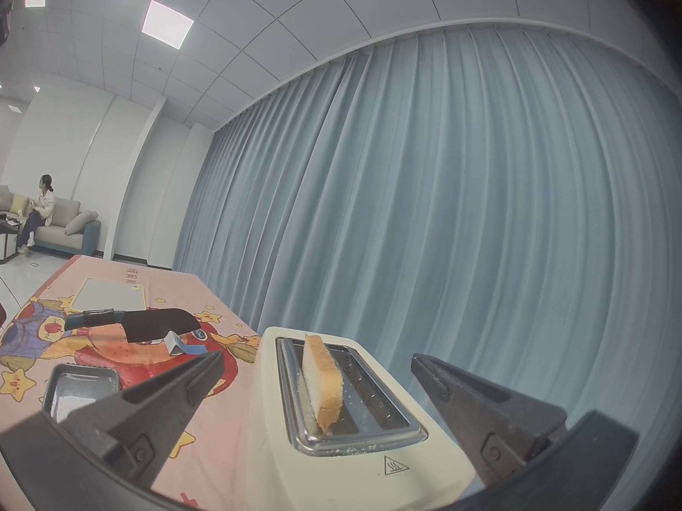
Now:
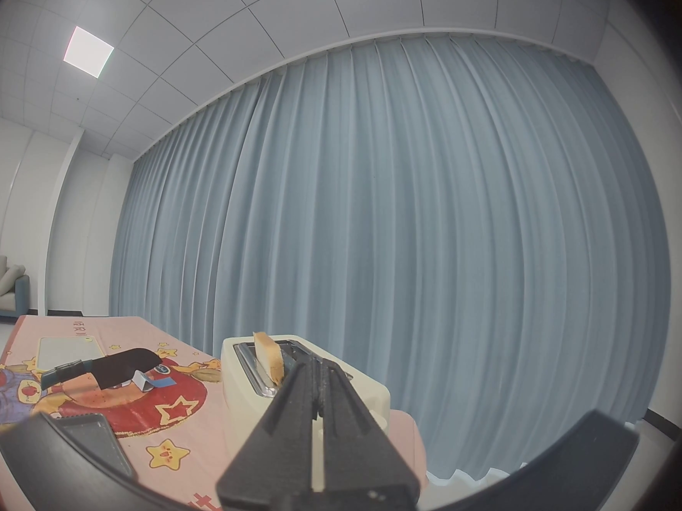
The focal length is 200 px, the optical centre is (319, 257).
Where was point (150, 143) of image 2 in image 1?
[231, 116]
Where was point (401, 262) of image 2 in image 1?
[480, 276]
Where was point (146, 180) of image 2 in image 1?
[224, 151]
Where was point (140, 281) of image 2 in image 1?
[205, 243]
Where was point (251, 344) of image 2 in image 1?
[299, 343]
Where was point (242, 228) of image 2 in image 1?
[312, 207]
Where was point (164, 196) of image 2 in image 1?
[240, 167]
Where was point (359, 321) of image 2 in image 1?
[417, 331]
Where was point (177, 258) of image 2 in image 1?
[244, 228]
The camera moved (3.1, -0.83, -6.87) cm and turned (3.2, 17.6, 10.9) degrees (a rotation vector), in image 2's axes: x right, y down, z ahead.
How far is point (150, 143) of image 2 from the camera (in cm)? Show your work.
In image 1: (231, 116)
Lens distortion: too large to triangulate
Estimated depth ≈ 233.7 cm
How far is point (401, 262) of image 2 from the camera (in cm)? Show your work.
In image 1: (480, 276)
Lens distortion: too large to triangulate
Estimated depth ≈ 82.7 cm
